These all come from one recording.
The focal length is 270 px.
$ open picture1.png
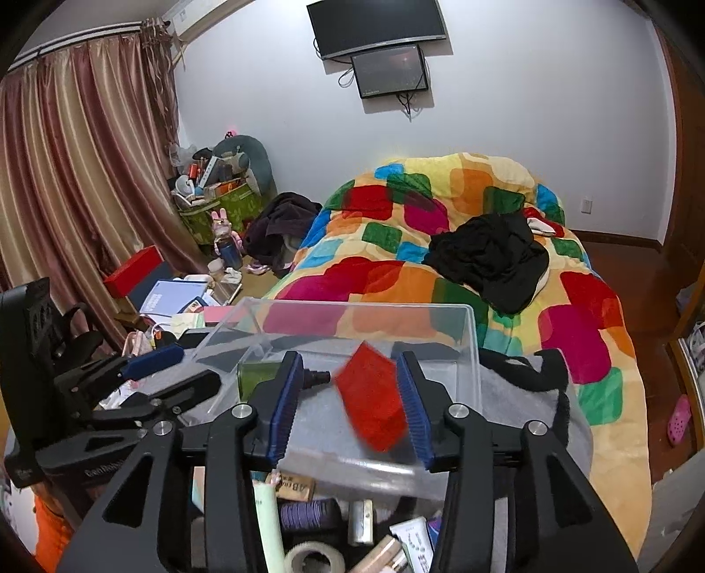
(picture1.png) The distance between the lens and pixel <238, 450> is 6 cm.
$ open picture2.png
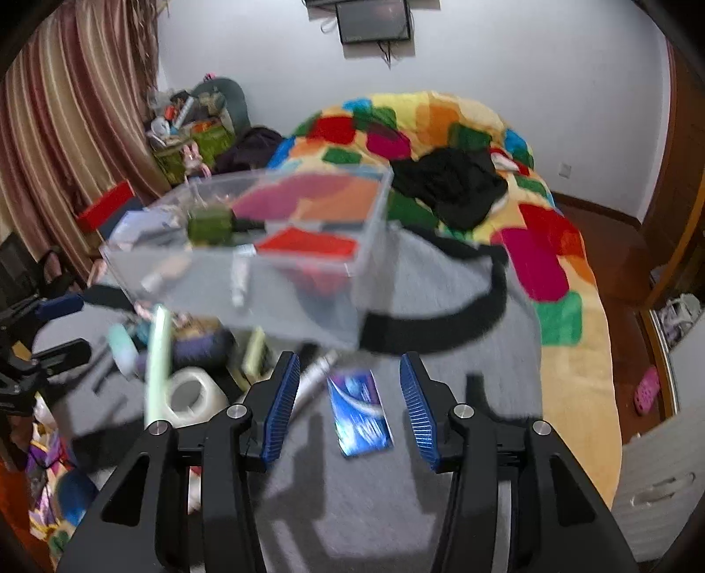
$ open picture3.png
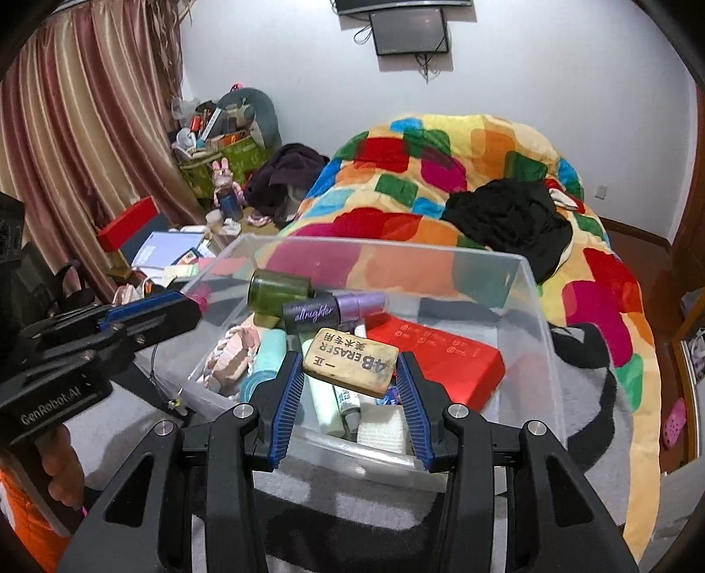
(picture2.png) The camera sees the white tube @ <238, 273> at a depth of 16 cm.
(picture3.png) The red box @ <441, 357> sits 18 cm from the camera.
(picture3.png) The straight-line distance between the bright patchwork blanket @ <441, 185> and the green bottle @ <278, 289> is 60 cm.
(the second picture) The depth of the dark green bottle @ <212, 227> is 28 cm.
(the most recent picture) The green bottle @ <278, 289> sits 23 cm from the camera.
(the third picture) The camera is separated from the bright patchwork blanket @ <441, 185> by 65 cm.
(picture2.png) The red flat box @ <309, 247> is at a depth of 23 cm.
